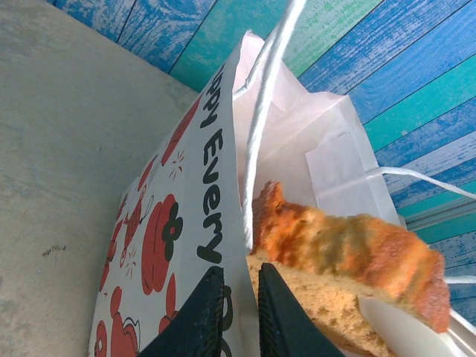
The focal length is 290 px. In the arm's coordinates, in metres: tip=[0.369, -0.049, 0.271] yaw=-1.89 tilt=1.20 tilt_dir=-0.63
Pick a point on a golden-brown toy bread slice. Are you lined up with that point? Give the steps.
Golden-brown toy bread slice: pixel (335, 249)
Spot straight below the gripper: (155, 312)
Error right in the picture ~ 0.031 m
Error up in the picture ~ 0.012 m
Picture right, in the arm's axes = (cos(yaw), sin(yaw)) = (cos(-1.89), sin(-1.89)) = (-0.314, -0.949)
Picture up, in the arm's axes = (-sin(yaw), cos(yaw)) = (0.949, -0.314)
Move = error right * picture right + error up * picture up = 0.031 * (-0.314, -0.949) + 0.012 * (0.949, -0.314) = (0.002, -0.033) m
New position = tip + move = (0.369, -0.049) + (0.002, -0.033) = (0.371, -0.082) m
Length of the move = sqrt(0.002**2 + (-0.033)**2) = 0.033 m
Lined up (within 0.02 m)? 0.033 >= 0.02, so no
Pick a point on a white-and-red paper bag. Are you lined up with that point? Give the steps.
White-and-red paper bag: pixel (178, 223)
Spot straight below the gripper: (155, 312)
Error right in the picture ~ -0.001 m
Error up in the picture ~ 0.041 m
Picture right, in the arm's axes = (cos(yaw), sin(yaw)) = (cos(-1.89), sin(-1.89)) = (-0.314, -0.949)
Picture up, in the arm's axes = (-sin(yaw), cos(yaw)) = (0.949, -0.314)
Move = error right * picture right + error up * picture up = -0.001 * (-0.314, -0.949) + 0.041 * (0.949, -0.314) = (0.039, -0.012) m
New position = tip + move = (0.369, -0.049) + (0.039, -0.012) = (0.408, -0.061) m
Length of the move = sqrt(0.039**2 + (-0.012)**2) = 0.041 m
Lined up (within 0.02 m)? 0.041 >= 0.02, so no
